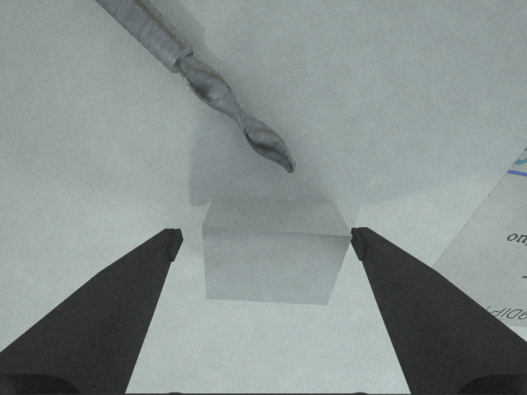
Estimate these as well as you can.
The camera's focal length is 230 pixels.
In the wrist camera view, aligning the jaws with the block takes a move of 3 mm to the right and 1 mm down.
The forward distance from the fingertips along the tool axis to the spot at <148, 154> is 18 mm.
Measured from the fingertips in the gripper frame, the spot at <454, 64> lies 75 mm to the right, 72 mm up and 19 mm forward.
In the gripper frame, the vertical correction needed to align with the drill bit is 69 mm up.
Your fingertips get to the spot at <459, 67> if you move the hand 77 mm to the right, 71 mm up and 19 mm forward.
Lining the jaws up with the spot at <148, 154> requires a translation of 57 mm to the left and 34 mm up.
